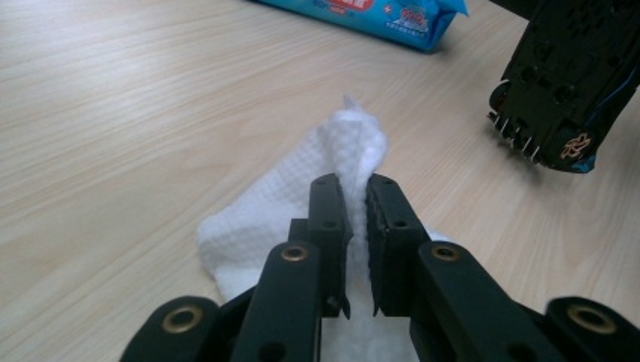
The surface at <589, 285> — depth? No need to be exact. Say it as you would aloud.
One hundred seventy-two millimetres
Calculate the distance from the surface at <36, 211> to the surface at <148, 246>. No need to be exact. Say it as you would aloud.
Forty-nine millimetres
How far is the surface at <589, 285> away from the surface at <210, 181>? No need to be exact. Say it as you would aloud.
Two hundred five millimetres
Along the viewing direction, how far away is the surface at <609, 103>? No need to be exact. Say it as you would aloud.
One hundred sixty-six millimetres
